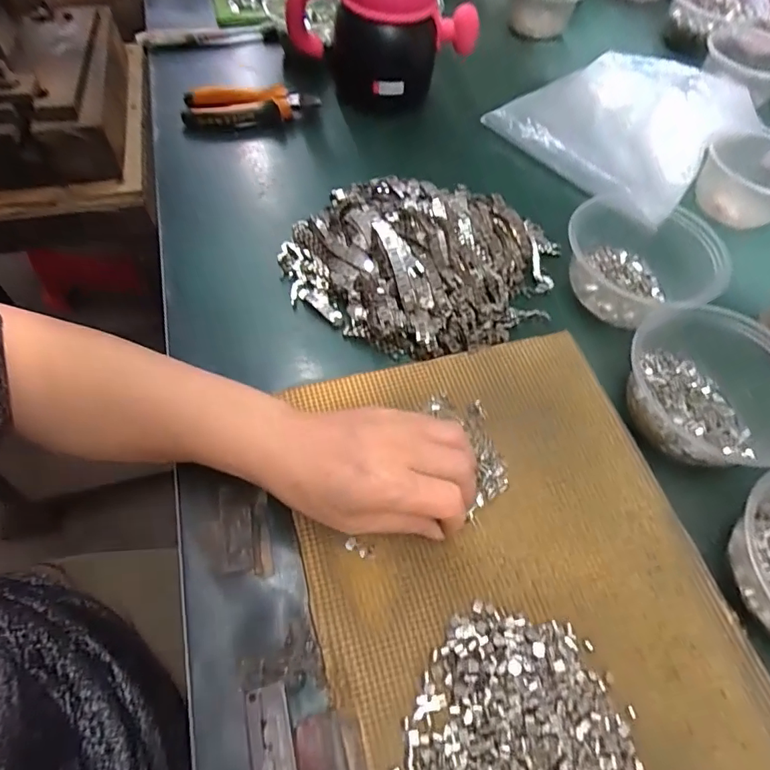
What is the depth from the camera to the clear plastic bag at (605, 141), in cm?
61.8
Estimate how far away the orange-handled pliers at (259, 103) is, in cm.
57.9
